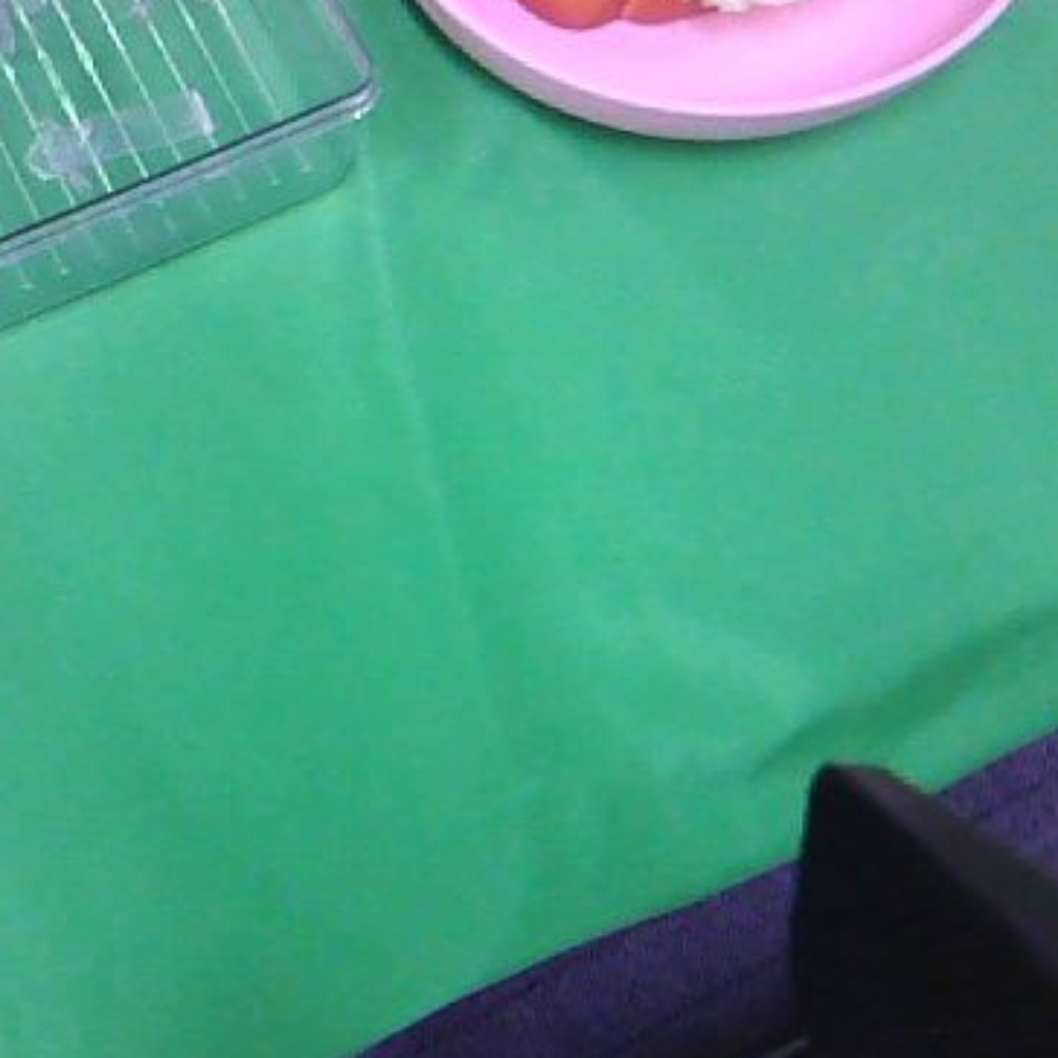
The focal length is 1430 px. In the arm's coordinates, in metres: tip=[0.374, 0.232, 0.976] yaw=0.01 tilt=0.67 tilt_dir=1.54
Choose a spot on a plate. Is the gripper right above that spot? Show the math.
Plate: at (725, 85)
Where the gripper would land: (284, 922)
Error right in the image ≈ 0.125 m
Error up in the image ≈ 0.240 m
Image right, in the arm's axes = (cos(yaw), sin(yaw)) = (cos(0.01), sin(0.01)) = (1.000, 0.010)
Image up, in the arm's axes = (-sin(yaw), cos(yaw)) = (-0.010, 1.000)
Move = error right × image right + error up × image up = 0.125 × (1.000, 0.010) + 0.240 × (-0.010, 1.000) = (0.123, 0.241) m
Goal = tip + move = (0.374, 0.232) + (0.123, 0.241) = (0.497, 0.473) m
Distance to move = √(0.123² + 0.241²) = 0.271 m
Lined up (within 0.02 m)? 0.271 ≥ 0.02, so no
